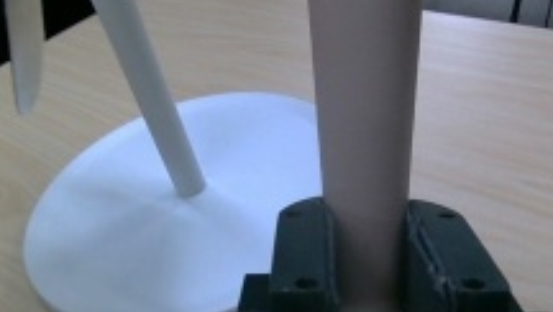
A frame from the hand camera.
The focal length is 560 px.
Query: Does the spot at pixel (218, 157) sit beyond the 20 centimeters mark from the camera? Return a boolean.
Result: true
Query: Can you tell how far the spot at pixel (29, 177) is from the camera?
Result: 42.0 centimeters
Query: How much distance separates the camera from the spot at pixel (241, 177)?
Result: 34.6 centimeters
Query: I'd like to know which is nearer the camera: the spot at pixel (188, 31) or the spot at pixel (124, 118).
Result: the spot at pixel (124, 118)
